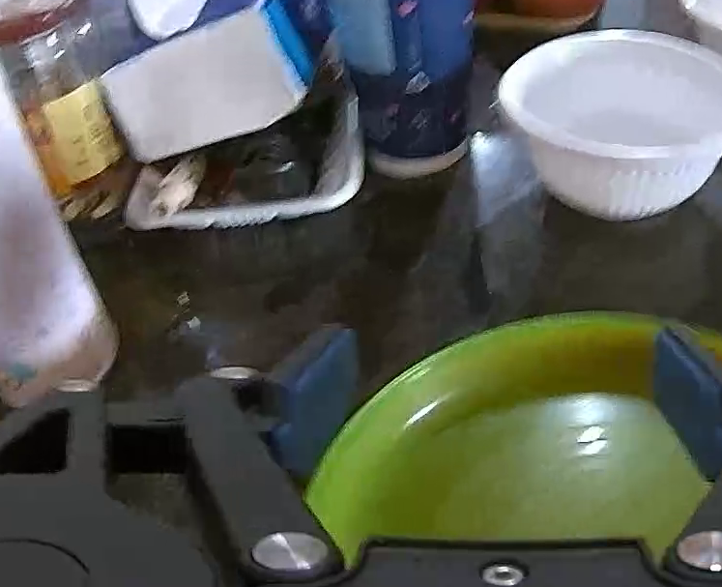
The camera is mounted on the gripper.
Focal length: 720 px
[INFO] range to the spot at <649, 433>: 10 inches
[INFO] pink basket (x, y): not found
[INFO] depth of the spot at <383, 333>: 13 inches
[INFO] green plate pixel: <548, 441>
